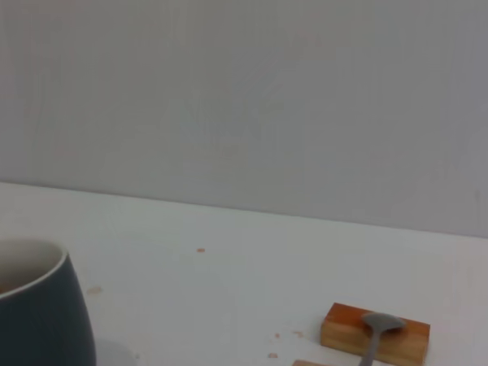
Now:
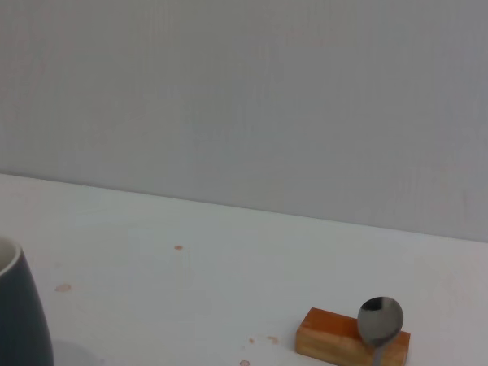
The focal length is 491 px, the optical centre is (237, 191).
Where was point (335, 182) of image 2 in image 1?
[349, 184]
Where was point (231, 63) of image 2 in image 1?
[246, 72]
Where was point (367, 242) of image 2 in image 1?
[382, 241]
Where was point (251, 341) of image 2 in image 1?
[277, 336]
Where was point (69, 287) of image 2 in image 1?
[100, 289]
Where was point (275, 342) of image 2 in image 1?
[300, 336]
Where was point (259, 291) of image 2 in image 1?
[282, 289]
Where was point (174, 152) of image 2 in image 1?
[192, 159]
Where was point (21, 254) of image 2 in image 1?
[67, 256]
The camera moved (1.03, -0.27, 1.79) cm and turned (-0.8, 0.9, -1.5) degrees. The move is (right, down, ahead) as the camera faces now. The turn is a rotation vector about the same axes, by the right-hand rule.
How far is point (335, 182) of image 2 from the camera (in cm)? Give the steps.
Match in image 1: (349, 184)
Lens distortion: small
Without the rotation = (349, 184) rotated by (0.8, -0.9, 1.5) degrees = (341, 180)
Disparity in x = 341 − 335 = 6 px, too small to triangulate
Depth ≈ 47.8 cm
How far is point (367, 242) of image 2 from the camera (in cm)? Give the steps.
Match in image 1: (382, 241)
Lens distortion: small
Without the rotation = (382, 241) rotated by (0.8, -0.9, 1.5) degrees = (372, 238)
Disparity in x = 372 − 367 = 5 px, too small to triangulate
Depth ≈ 44.9 cm
